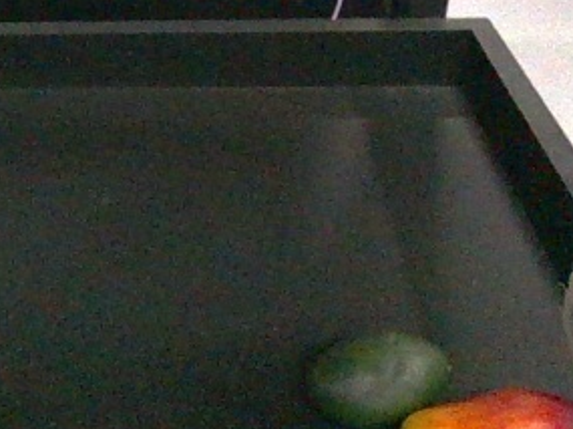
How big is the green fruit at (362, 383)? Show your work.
Physical size ≈ 9.2 cm
Edge pixels: (309, 395), (449, 365)
Apparent size = √((449 - 309)² + (395 - 365)²) = 143 px
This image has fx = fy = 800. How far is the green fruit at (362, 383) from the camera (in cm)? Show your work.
Depth = focal length × physical size / apparent size = 800 × 9.2 / 143 = 51.5 cm
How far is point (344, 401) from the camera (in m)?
0.51
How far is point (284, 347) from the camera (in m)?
0.58
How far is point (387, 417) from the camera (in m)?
0.50
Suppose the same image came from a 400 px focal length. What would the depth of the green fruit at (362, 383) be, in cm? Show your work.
Depth = focal length × physical size / apparent size = 400 × 9.2 / 143 = 25.7 cm
